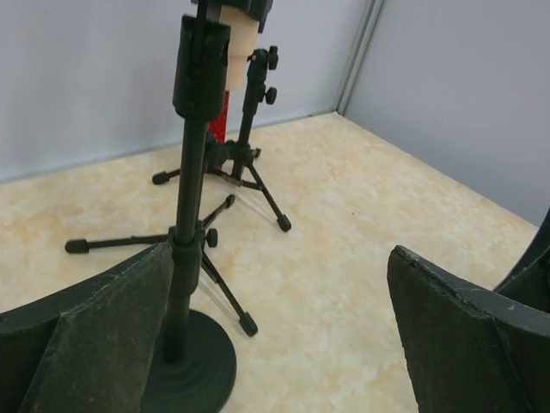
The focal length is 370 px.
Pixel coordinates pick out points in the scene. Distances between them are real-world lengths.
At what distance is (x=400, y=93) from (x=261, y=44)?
1.181ft

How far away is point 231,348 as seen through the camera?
33.1cm

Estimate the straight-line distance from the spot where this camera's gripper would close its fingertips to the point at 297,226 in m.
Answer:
0.36

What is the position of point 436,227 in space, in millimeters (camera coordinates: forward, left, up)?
(589, -256, -33)

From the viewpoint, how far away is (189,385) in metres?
0.29

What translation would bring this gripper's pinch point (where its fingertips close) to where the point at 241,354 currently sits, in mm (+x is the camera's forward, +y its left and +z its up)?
(192, 32, -117)

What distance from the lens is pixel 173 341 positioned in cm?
28.1

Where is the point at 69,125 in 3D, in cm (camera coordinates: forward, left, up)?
(50.5, 28.2, 11.1)

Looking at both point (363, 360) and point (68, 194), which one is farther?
point (68, 194)

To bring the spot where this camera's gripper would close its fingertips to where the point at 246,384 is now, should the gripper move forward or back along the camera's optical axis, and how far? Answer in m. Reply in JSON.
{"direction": "forward", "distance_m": 0.171}

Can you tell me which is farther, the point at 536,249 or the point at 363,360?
the point at 363,360

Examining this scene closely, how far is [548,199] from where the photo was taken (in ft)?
2.31

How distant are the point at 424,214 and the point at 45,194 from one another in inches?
21.67

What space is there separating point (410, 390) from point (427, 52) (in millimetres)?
684

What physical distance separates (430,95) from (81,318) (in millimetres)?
853

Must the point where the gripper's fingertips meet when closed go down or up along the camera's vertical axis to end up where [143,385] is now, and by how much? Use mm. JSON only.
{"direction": "down", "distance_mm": 38}

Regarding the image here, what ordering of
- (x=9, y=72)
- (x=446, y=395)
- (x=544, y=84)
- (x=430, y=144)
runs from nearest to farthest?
(x=446, y=395) < (x=9, y=72) < (x=544, y=84) < (x=430, y=144)

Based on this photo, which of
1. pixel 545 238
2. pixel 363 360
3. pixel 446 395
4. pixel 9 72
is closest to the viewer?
pixel 446 395

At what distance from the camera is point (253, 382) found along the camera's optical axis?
324mm

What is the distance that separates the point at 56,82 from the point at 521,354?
542mm

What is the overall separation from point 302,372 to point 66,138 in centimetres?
43.6

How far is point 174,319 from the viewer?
26.2 cm

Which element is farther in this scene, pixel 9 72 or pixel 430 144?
pixel 430 144

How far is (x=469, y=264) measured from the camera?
0.53m

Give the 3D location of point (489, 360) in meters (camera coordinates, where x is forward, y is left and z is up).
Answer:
(0.076, -0.044, -0.032)

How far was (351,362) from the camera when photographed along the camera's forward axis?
1.181 ft

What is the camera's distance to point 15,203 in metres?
0.43
